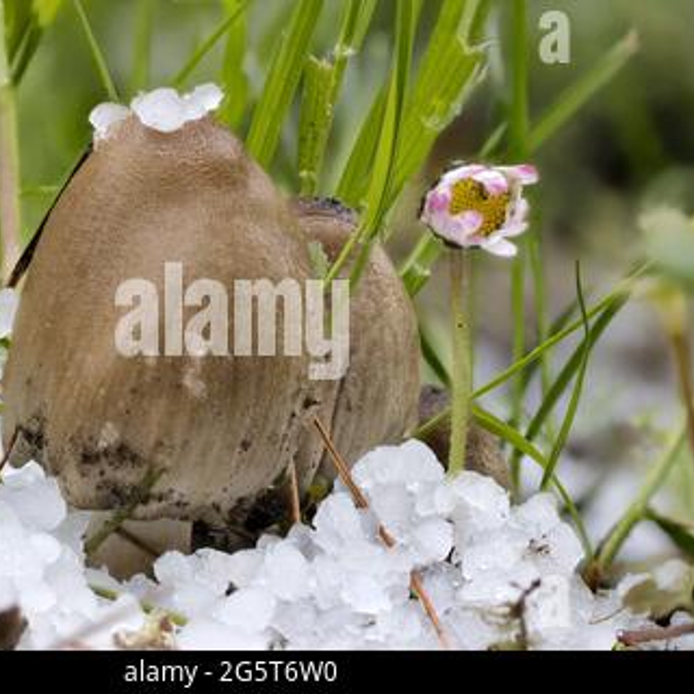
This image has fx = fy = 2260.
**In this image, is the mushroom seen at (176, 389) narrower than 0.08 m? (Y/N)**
Y

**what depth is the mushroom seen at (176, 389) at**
Depth: 0.278 m.

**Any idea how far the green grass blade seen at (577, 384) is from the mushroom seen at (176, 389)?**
Roughly 0.059 m.

